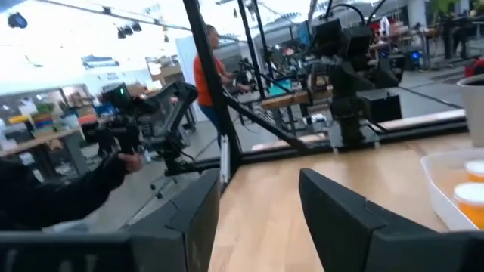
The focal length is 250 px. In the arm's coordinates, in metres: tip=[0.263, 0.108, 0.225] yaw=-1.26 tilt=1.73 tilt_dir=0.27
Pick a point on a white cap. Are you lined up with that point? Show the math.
White cap: pixel (467, 191)
Going straight down, the gripper lands: below the picture
Gap right in the picture ≈ 0.236 m
Gap up in the picture ≈ 0.183 m
Picture right, in the arm's axes = (cos(yaw), sin(yaw)) = (cos(-1.26), sin(-1.26)) = (0.306, -0.952)
Picture up, in the arm's axes = (-sin(yaw), cos(yaw)) = (0.952, 0.306)
Move = gap right × picture right + gap up × picture up = 0.236 × (0.306, -0.952) + 0.183 × (0.952, 0.306) = (0.246, -0.169) m
Goal = tip + move = (0.263, 0.108) + (0.246, -0.169) = (0.509, -0.061) m
Distance to move = √(0.246² + (-0.169)²) = 0.298 m
Lined up (within 0.02 m)? 0.298 ≥ 0.02, so no
